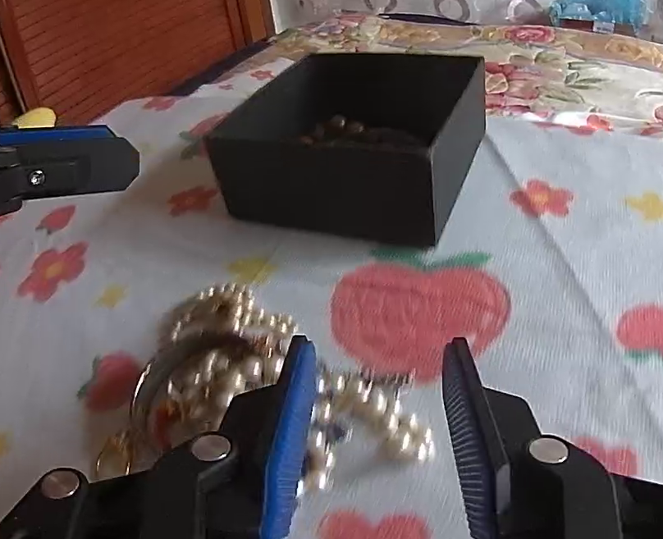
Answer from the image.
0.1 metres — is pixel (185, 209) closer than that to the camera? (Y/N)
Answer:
N
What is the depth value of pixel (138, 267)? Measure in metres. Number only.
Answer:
0.279
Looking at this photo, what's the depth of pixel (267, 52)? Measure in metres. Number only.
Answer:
1.234
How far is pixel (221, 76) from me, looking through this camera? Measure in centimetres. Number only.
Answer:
112.6
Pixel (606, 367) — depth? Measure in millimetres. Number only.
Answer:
177
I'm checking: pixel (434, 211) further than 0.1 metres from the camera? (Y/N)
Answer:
Y
